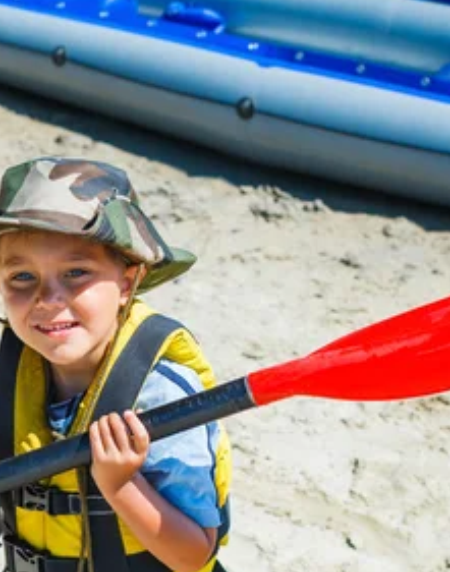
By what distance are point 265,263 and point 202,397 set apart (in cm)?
361

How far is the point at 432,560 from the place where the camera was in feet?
13.2

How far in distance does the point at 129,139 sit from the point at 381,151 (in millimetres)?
1625

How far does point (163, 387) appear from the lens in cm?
232

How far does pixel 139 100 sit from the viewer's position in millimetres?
6931

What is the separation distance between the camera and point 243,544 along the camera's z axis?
13.2 ft

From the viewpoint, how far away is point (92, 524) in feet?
7.71

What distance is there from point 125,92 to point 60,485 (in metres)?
4.85

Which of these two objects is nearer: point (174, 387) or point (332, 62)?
point (174, 387)

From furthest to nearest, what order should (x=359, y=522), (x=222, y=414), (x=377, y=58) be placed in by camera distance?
(x=377, y=58) > (x=359, y=522) > (x=222, y=414)

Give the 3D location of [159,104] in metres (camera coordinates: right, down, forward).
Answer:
(-0.35, -0.97, 6.85)

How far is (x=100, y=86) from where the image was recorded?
7.07 meters

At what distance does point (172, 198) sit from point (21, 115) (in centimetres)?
148

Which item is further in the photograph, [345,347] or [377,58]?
[377,58]

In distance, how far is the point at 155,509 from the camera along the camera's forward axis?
2.20 m

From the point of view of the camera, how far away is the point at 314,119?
6334mm

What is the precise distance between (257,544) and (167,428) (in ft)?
6.59

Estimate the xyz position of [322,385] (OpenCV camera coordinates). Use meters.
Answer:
(0.18, 0.18, 2.30)

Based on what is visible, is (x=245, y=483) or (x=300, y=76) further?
(x=300, y=76)

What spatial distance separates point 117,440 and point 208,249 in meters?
3.76

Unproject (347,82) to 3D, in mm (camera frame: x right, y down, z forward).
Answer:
(609, -1012, 6382)

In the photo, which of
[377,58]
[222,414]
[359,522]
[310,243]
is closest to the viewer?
[222,414]

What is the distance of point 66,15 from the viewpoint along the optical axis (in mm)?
7371
